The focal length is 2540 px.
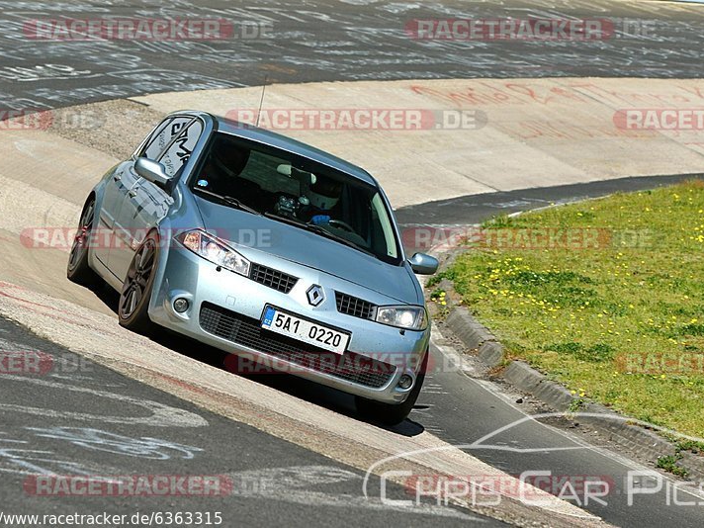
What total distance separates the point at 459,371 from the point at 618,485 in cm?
639

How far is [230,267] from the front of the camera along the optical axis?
53.1 ft

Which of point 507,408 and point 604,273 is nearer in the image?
point 507,408

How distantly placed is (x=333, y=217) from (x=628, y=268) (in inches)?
507

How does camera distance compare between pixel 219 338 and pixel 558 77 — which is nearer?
pixel 219 338

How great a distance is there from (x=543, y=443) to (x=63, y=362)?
5366 millimetres

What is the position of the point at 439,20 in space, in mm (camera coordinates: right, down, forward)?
(2396, -6674, 69687)

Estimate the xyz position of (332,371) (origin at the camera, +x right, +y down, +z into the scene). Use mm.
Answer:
(-124, 689, 16344)

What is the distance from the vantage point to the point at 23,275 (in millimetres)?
19312

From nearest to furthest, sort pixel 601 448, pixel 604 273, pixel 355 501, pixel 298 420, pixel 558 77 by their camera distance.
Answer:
pixel 355 501 < pixel 298 420 < pixel 601 448 < pixel 604 273 < pixel 558 77

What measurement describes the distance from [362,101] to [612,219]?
1195cm

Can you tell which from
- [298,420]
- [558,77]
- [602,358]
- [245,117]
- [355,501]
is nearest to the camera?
[355,501]

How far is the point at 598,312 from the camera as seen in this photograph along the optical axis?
2620cm

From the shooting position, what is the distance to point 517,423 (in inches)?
771

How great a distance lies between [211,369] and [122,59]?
106 feet

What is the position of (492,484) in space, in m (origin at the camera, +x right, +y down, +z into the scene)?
(0.83, 1.30, 15.01)

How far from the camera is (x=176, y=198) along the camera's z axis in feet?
58.4

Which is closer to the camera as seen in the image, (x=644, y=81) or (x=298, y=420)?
(x=298, y=420)

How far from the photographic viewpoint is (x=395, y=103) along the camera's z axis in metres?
50.3

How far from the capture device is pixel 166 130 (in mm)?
21031

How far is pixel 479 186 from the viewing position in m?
43.8

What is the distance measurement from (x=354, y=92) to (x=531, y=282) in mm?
21703

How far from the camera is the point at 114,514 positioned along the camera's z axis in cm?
1016
